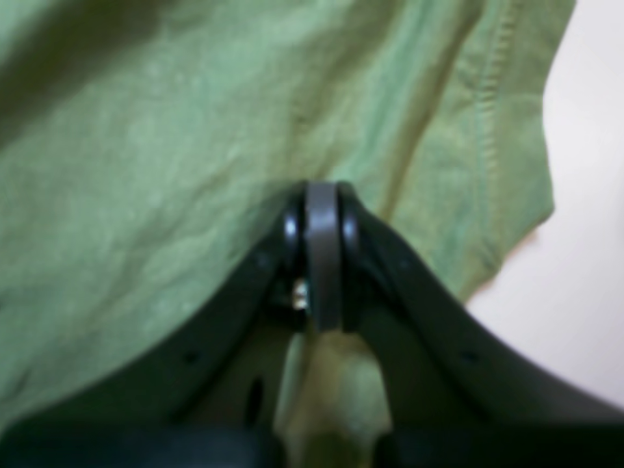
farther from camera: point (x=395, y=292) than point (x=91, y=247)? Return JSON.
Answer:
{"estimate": false}
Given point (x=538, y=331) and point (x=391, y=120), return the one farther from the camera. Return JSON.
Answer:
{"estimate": "point (x=538, y=331)"}
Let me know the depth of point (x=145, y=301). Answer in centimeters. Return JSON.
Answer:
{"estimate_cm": 11.7}
